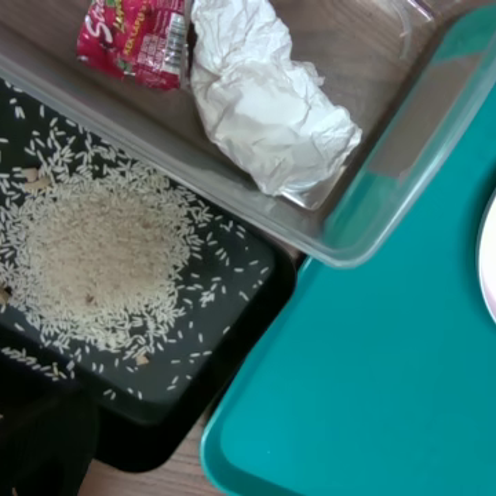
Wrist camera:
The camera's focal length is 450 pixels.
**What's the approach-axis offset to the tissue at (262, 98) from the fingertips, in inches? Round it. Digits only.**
7

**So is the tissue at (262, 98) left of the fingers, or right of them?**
left

